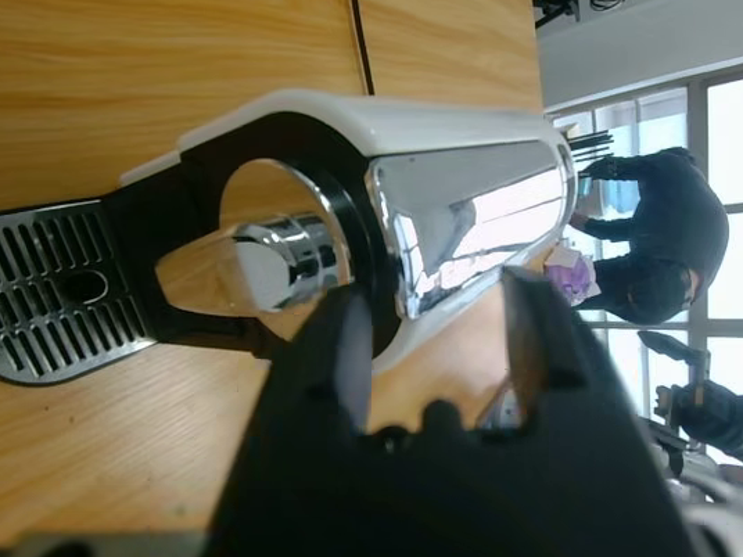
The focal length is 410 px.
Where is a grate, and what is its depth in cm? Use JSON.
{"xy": [57, 315], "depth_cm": 20.0}
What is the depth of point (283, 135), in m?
0.133
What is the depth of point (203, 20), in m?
0.283
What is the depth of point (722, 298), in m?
1.757
